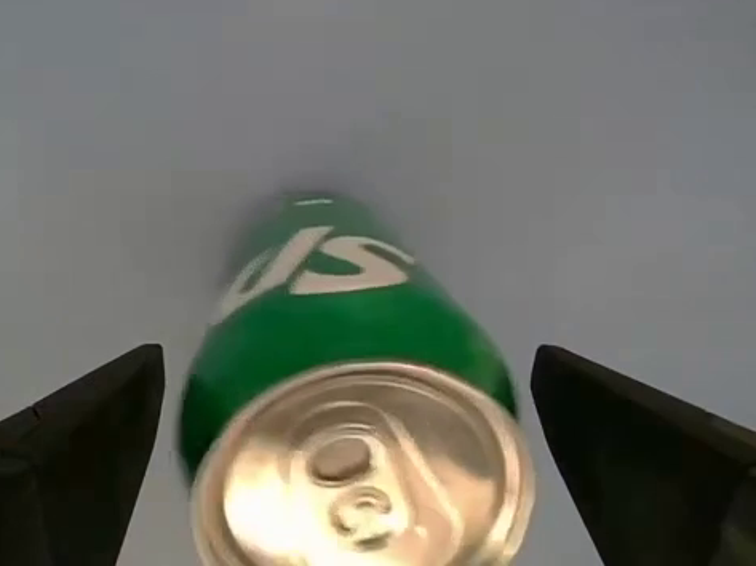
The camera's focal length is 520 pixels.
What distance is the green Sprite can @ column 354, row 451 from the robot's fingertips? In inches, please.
1.4 inches.

